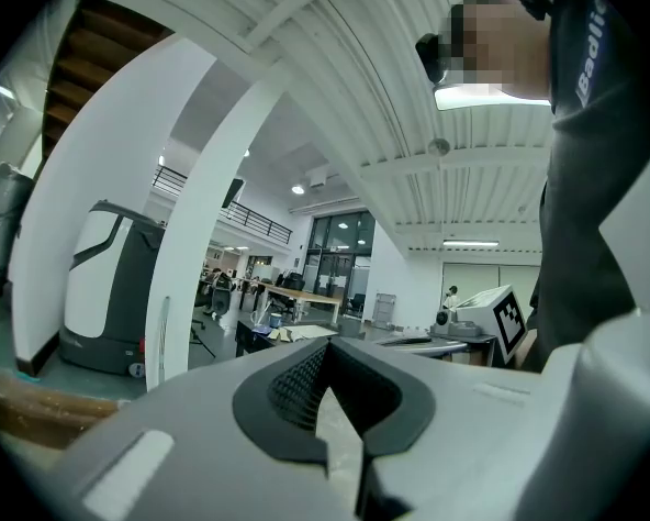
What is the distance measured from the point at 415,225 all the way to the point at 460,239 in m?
1.12

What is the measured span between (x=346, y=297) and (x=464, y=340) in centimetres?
619.4

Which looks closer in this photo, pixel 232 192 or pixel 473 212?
pixel 232 192

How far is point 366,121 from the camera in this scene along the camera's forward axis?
1404 millimetres

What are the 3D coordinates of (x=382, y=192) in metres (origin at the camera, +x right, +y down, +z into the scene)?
(0.951, -1.118, 2.540)

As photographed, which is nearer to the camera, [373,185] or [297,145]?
[373,185]

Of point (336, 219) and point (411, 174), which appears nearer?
point (411, 174)

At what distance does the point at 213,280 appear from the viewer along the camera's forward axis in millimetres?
2580

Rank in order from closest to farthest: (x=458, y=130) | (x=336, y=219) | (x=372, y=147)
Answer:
(x=458, y=130) < (x=372, y=147) < (x=336, y=219)

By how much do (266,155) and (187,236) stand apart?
5798 millimetres

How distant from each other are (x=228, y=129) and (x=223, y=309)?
8.736ft

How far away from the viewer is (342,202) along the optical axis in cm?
687.9

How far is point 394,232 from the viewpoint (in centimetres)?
349.6

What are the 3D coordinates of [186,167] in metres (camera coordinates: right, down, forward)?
(-5.033, -3.348, 4.481)

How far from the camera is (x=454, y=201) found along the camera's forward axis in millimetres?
2226

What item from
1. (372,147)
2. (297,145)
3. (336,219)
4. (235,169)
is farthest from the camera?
(336,219)

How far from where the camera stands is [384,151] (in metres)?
1.73

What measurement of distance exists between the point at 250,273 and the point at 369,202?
6514 mm

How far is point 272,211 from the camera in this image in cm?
749.9

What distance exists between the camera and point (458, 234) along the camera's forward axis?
3.02 m

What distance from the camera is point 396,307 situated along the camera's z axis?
4.84 meters

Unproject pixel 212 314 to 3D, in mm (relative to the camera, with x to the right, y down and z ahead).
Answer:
(-2000, 971, 2549)

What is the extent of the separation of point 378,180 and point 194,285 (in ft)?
7.57
